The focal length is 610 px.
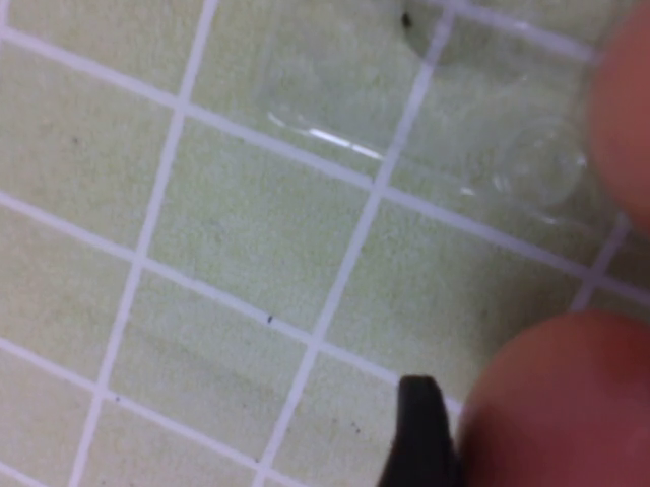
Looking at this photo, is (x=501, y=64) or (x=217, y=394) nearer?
(x=501, y=64)

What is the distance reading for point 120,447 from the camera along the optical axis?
0.18 m

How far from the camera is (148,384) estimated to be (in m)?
0.17

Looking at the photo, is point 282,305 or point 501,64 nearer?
point 501,64

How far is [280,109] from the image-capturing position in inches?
5.75

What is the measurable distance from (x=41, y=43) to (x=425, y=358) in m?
0.12

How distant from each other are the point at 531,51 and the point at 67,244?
0.409 feet

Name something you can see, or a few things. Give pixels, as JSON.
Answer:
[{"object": "egg", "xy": [554, 401]}]

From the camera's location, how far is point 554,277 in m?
0.14

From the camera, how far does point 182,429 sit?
0.17 metres

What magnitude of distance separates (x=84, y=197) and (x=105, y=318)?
0.03 meters

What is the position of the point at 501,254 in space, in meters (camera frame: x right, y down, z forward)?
(0.041, -0.001, 0.143)

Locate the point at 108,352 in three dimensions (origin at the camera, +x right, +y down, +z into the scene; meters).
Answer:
(-0.060, 0.027, 0.174)

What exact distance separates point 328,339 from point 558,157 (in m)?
0.07

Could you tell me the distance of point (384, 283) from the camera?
152mm

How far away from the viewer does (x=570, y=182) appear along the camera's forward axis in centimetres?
13.6

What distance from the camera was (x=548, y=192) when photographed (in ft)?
0.45
